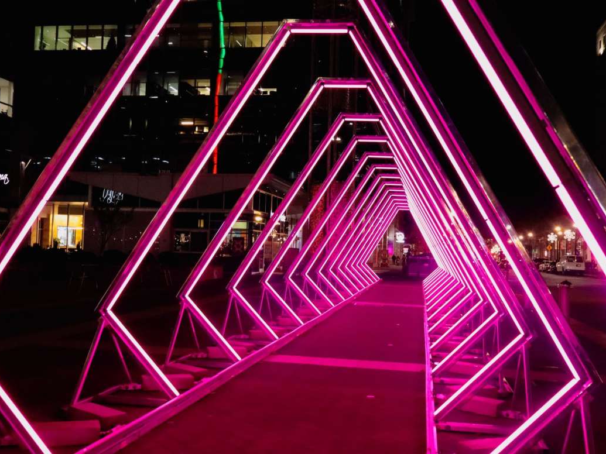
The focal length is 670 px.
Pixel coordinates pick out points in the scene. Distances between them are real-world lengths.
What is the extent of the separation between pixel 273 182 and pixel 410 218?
3456 centimetres

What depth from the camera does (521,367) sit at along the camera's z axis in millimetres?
9300

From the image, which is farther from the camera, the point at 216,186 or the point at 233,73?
the point at 233,73

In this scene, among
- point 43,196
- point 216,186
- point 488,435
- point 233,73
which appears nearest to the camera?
point 43,196

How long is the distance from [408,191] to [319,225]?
6.70 m

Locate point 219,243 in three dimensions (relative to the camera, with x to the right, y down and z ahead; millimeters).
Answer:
(-1029, 200, 8422)

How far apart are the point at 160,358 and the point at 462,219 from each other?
4419 millimetres

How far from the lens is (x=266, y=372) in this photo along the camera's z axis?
8110 millimetres

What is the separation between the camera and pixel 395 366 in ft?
28.8

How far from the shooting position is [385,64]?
72.4 feet

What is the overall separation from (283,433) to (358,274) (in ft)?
69.0

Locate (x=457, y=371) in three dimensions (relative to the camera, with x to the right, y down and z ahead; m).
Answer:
(1.96, 1.83, 8.49)

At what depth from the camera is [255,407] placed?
6374 millimetres

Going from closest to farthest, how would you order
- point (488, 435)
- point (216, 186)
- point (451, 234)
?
point (488, 435)
point (451, 234)
point (216, 186)

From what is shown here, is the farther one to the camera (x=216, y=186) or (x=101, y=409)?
(x=216, y=186)

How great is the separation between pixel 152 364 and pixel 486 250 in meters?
3.49

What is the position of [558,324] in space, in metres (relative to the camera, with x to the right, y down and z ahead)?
(1.63, 0.63, 4.25)

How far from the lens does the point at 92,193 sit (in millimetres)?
38752

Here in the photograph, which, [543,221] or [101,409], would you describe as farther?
[543,221]

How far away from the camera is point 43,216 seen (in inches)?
1655

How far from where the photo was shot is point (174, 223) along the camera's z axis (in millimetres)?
38474

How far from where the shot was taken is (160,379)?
6146 millimetres

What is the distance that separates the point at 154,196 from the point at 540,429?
34549mm
